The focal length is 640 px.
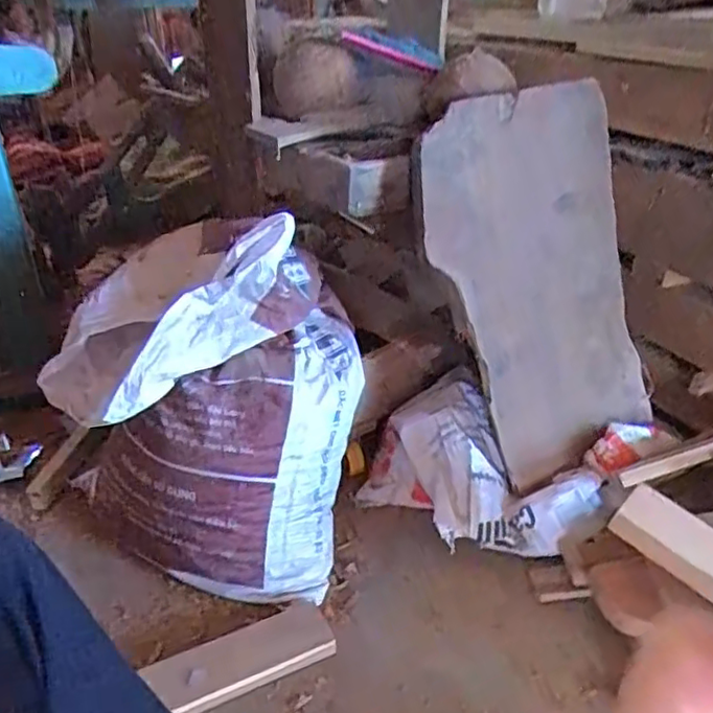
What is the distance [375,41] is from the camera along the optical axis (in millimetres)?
985

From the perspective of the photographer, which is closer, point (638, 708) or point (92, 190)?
point (638, 708)

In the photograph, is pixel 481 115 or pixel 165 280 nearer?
pixel 481 115

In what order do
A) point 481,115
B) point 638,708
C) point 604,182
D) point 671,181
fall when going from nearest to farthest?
point 638,708 < point 481,115 < point 604,182 < point 671,181

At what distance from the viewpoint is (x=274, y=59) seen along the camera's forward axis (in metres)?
0.867

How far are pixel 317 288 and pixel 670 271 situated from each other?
55.7 centimetres

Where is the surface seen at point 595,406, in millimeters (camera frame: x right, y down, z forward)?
(342, 71, 912)

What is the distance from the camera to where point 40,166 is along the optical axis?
4.720ft

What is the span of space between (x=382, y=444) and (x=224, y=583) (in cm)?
32.6

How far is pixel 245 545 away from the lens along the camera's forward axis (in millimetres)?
827

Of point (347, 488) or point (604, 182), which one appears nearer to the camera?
point (604, 182)

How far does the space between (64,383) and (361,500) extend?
47.2 centimetres

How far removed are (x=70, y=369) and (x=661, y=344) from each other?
902mm

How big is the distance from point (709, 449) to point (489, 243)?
16.19 inches

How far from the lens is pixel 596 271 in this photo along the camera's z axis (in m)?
0.885

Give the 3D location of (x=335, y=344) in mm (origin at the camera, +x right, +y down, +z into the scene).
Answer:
(-29, -16, 871)

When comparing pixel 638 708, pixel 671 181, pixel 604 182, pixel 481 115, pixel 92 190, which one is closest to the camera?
pixel 638 708

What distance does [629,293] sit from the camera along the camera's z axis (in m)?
1.077

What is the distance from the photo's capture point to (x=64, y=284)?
143.6 centimetres

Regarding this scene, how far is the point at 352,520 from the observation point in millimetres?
971

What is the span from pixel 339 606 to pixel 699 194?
78.6cm

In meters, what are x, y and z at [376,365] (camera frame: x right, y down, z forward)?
(0.032, 0.014, 1.006)

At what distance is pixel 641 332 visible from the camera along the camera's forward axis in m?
1.064
